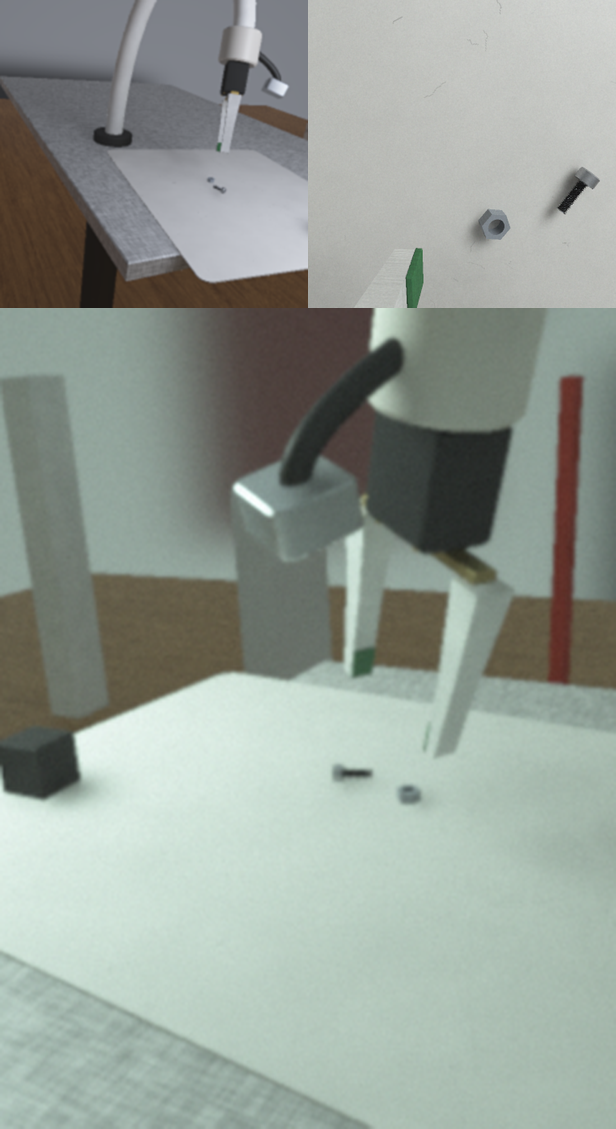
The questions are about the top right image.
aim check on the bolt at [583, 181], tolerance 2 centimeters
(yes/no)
No.
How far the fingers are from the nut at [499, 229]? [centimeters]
5.9 centimeters.
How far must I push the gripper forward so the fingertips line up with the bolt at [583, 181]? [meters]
0.061 meters.
